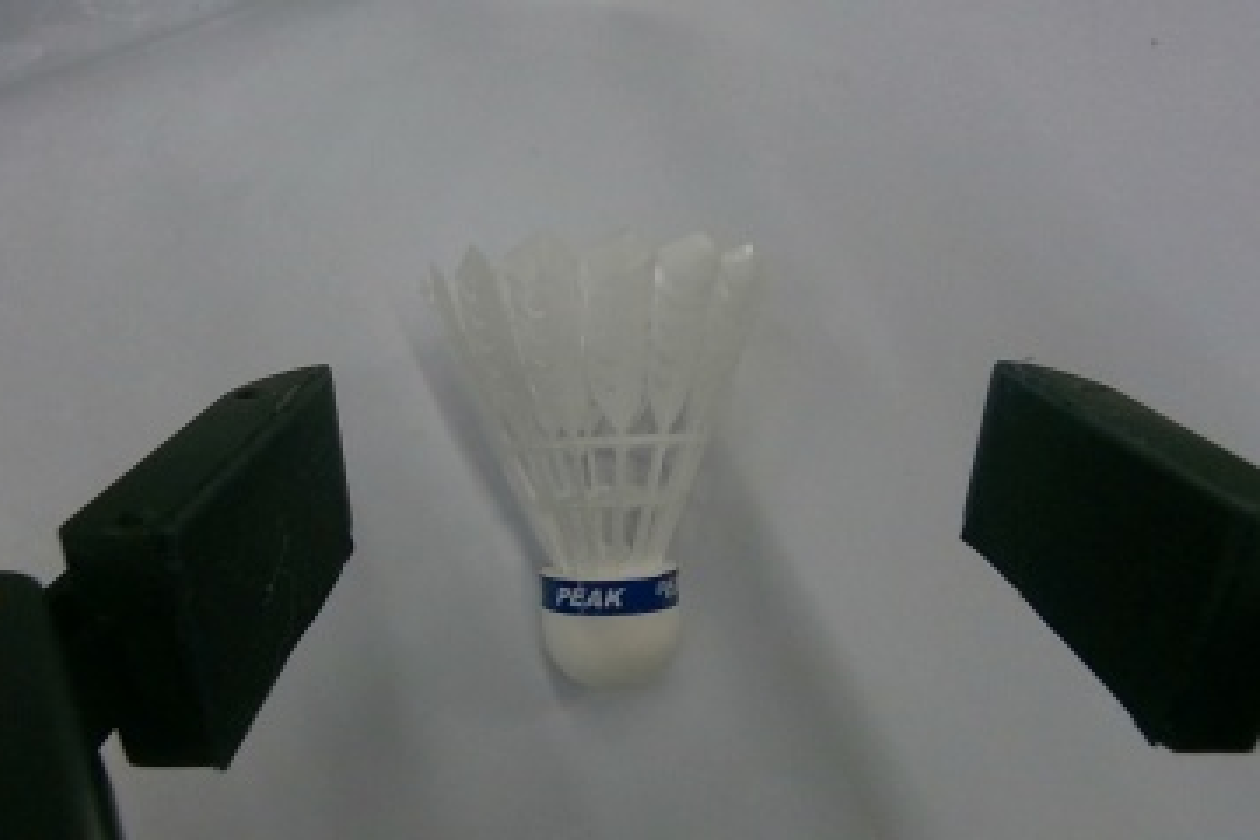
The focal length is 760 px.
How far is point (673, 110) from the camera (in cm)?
19.2
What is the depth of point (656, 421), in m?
0.13
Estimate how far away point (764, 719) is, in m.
0.15
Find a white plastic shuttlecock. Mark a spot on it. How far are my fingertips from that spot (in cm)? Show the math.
Where the fingertips would meet: pixel (663, 478), depth ≈ 11.2 cm
White plastic shuttlecock: pixel (596, 334), depth ≈ 12.6 cm
Ahead = object depth - fingertip depth = 12.6 - 11.2 = 1.4 cm
Right of the fingertips ≈ -1.0 cm
Down from the fingertips ≈ -2.3 cm
Distance = √(ahead² + right² + down²) = √(1.4² + (-1.0)² + (-2.3)²) = 2.9 cm
